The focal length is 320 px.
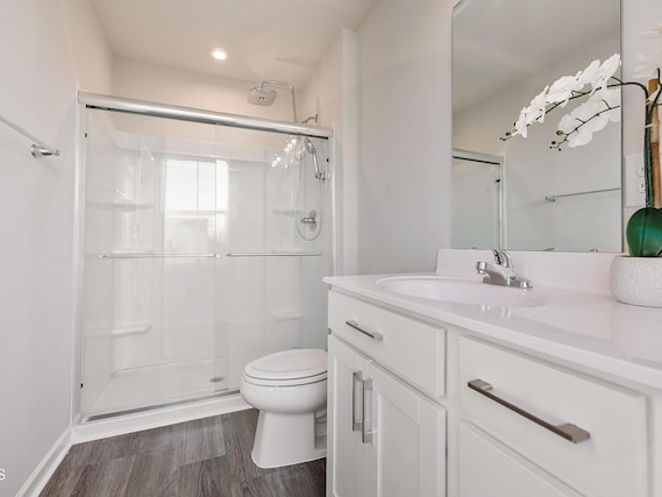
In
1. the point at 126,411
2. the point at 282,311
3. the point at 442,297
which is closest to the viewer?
the point at 442,297

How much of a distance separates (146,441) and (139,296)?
37.3 inches

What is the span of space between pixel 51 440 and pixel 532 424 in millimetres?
1873

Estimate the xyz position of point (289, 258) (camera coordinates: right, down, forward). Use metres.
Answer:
(-0.31, 0.08, 2.38)

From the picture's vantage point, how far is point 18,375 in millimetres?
1159

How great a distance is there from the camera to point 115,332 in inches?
82.0

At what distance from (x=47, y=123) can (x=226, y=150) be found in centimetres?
97

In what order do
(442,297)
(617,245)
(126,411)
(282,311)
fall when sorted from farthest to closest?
(282,311) > (126,411) > (442,297) > (617,245)

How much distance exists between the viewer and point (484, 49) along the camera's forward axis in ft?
4.05

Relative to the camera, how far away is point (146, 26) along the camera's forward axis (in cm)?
216

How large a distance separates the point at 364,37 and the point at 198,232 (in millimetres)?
1712

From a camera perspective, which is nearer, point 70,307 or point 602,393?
point 602,393

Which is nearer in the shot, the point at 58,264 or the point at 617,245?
the point at 617,245

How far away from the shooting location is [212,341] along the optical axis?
7.63 feet

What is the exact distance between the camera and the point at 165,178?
2.29 metres

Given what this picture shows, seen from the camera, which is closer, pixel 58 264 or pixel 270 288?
pixel 58 264

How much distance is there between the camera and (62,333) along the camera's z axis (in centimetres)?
155

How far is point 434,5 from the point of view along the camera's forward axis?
56.6 inches

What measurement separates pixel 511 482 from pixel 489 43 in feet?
4.64

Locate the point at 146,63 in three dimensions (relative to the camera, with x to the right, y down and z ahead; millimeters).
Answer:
(-1503, -1507, 2636)

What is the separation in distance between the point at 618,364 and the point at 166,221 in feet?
7.99

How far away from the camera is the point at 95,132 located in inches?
72.7

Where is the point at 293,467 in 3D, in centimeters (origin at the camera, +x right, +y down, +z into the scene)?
(-16, 97, 142)
